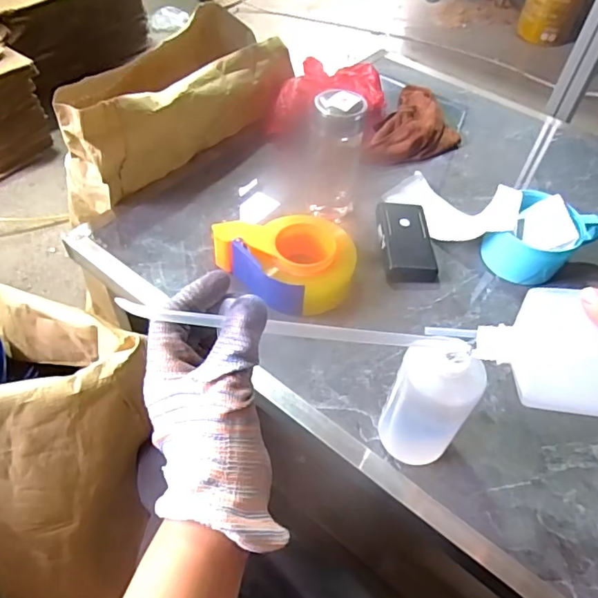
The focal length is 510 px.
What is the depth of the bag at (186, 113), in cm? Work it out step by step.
Edge pixels: (65, 174), (285, 45)
Real size ≈ 39.4 cm
Apparent size = √((285 − 65)² + (174 − 45)²) = 255 px
Distance = focal length × real size / apparent size = 510 × 39.4 / 255 = 78.8 cm
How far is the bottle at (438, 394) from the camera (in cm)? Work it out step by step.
Edge pixels: (457, 339), (407, 464)
Real size ≈ 12.5 cm
Apparent size = √((457 − 407)² + (464 − 339)²) = 135 px
Distance = focal length × real size / apparent size = 510 × 12.5 / 135 = 47.2 cm
